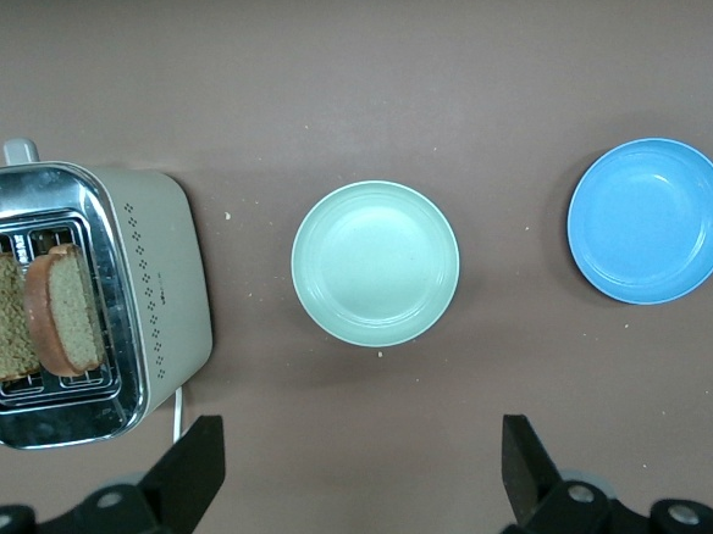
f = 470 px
A crop window starts centred on the image; to move it farther from the toaster, should it slide left or right? -> right
Gripper shoves the toaster sideways, camera view: which way does it go, left or right? -> left
